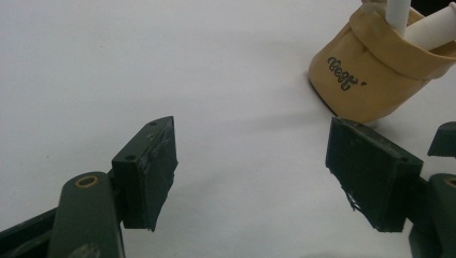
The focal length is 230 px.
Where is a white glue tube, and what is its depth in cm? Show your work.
Pixel: (431, 32)
Edges: (427, 16), (442, 44)
Size in pixels = sqrt((442 - 427)**2 + (44 - 16)**2) = 32 px
Physical size ~ 2.2 cm
Depth = focal length * physical size / size in pixels = 230 * 2.2 / 32 = 15.8 cm
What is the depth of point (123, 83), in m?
0.17
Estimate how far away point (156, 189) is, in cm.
8.2
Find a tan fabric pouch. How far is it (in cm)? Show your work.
Pixel: (369, 69)
Edges: (342, 29), (413, 93)
Size in pixels = sqrt((413 - 342)**2 + (93 - 29)**2) = 96 px
Physical size ~ 7.2 cm
Depth = focal length * physical size / size in pixels = 230 * 7.2 / 96 = 17.2 cm
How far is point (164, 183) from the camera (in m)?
0.09
